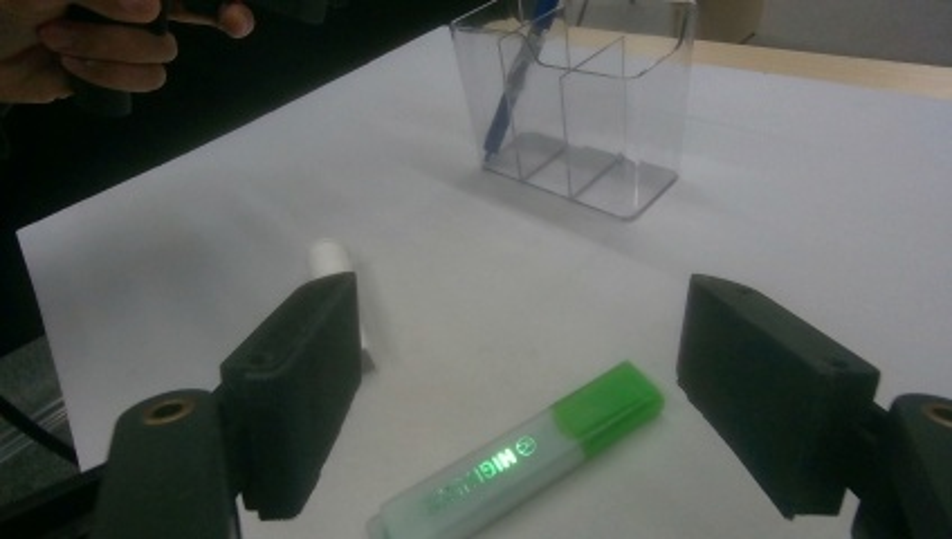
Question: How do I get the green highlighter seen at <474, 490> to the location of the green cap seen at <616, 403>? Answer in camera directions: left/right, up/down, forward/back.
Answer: right by 5.5 cm, up by 2.7 cm and forward by 1.5 cm

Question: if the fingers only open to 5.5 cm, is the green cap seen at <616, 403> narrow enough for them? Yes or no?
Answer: yes

